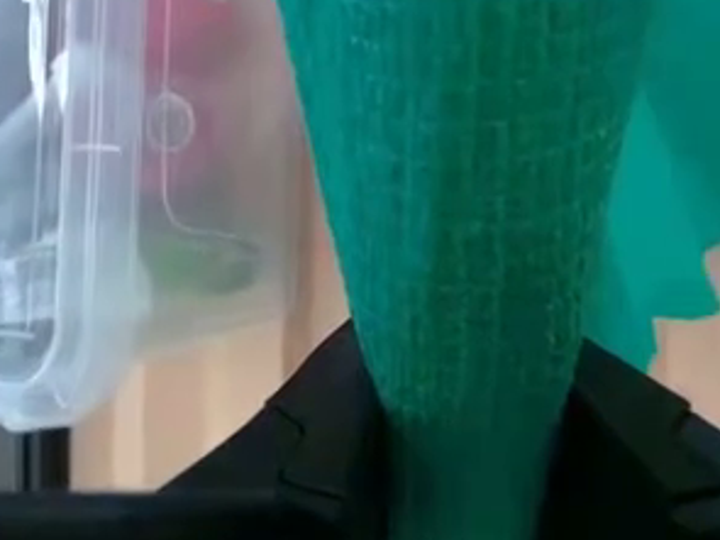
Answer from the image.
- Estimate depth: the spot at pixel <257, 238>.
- Roughly 367 mm
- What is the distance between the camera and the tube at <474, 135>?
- Roughly 61 mm
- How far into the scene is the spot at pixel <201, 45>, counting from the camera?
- Roughly 324 mm
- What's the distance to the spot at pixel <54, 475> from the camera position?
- Roughly 458 mm
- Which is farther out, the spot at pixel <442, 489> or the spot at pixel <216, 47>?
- The spot at pixel <216, 47>
